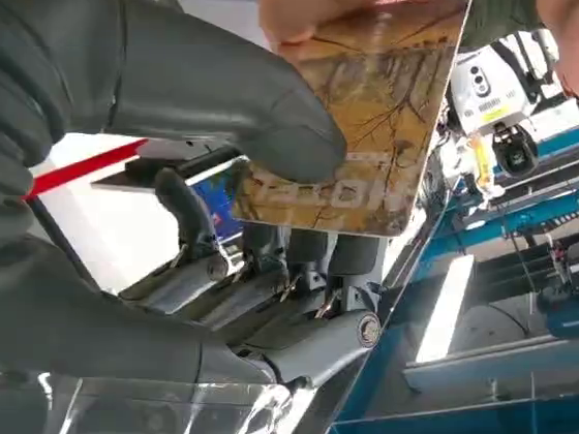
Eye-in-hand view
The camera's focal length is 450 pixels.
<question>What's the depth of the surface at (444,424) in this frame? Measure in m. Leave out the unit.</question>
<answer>2.134</answer>
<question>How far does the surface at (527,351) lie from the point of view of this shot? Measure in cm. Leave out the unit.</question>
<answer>215.7</answer>
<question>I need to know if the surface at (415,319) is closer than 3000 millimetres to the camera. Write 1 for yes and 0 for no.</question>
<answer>0</answer>
